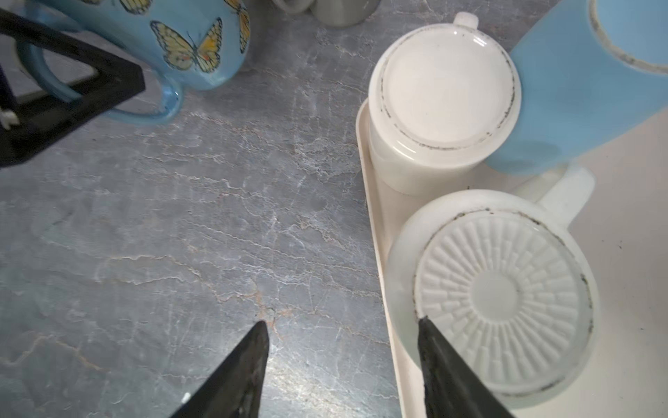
Q1. the 3d offset from hand to the handle located at <560, 189> in hand frame
(A) 4.3 inches to the right, then 1.6 inches up, then 1.8 inches forward (B) 4.3 inches to the right, then 1.6 inches down, then 1.8 inches forward (C) 4.3 inches to the left, then 1.6 inches up, then 1.8 inches forward (D) 4.3 inches to the left, then 1.6 inches down, then 1.8 inches forward
A1. A

Q2. the 3d offset from hand to the blue butterfly mug located at <191, 37> in hand frame
(A) 4.3 inches to the left, then 4.4 inches up, then 5.5 inches forward (B) 4.3 inches to the right, then 4.4 inches down, then 5.5 inches forward (C) 4.3 inches to the right, then 4.4 inches up, then 5.5 inches forward (D) 4.3 inches to the left, then 4.4 inches down, then 5.5 inches forward
A2. A

